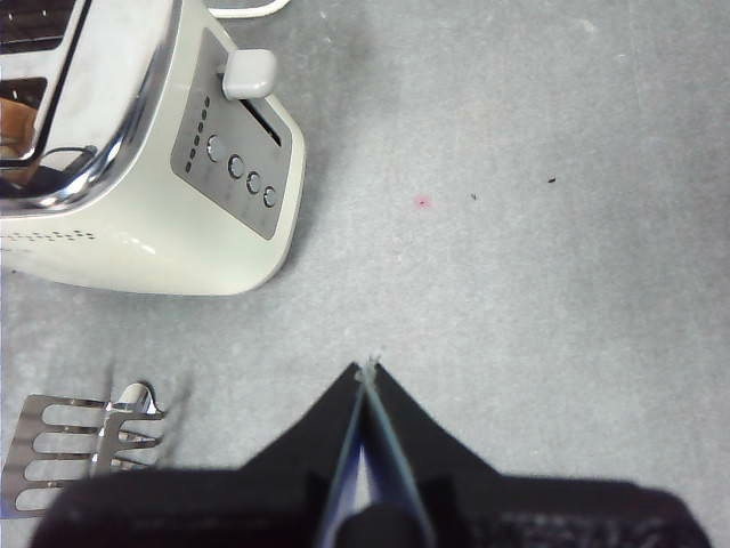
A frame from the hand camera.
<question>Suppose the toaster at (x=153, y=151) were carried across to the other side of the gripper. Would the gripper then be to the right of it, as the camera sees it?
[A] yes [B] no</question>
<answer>[B]</answer>
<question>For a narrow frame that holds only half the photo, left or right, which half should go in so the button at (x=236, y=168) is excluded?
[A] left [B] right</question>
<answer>[B]</answer>
